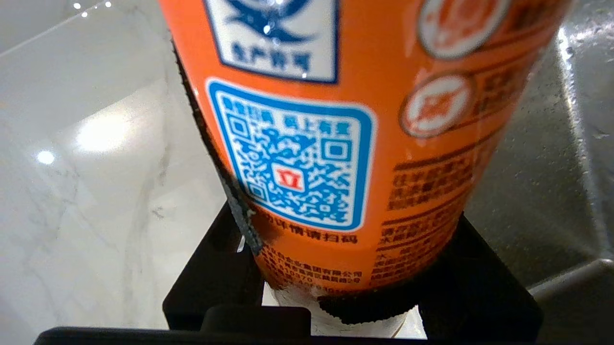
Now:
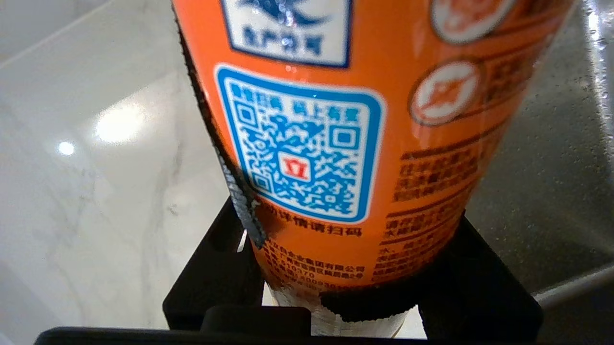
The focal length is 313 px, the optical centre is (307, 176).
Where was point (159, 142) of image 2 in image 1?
[145, 143]
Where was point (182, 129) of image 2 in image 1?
[168, 130]
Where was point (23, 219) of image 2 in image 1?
out of view
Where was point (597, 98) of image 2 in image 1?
[567, 103]
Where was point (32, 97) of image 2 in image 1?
[14, 97]
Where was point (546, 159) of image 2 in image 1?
[522, 161]
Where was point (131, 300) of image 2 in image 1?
[112, 306]
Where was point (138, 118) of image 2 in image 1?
[123, 119]
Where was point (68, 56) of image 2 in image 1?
[52, 56]
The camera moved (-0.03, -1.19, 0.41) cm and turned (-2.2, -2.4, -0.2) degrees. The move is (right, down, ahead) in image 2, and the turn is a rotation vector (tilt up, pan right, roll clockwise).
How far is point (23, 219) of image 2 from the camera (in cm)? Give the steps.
Same point in image 1: out of view, so can't triangulate
Depth ≈ 35.4 cm
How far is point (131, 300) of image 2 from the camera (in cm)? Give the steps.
Same point in image 1: (112, 306)
Lens distortion: small
With the camera's turn undone = (112, 306) rotated by (2.2, 2.4, 0.2) degrees = (132, 289)
Parallax in y = 289 - 300 = -11 px
Pixels from centre = 289 - 176 = 113 px
Depth = (focal length * move down - pixels from centre * move ahead) / parallax = (313 * (-1.19) - 113 * 0.41) / (-11) = (-372.47 - 46.33) / (-11) = -418.8 / (-11) = 38.1 cm
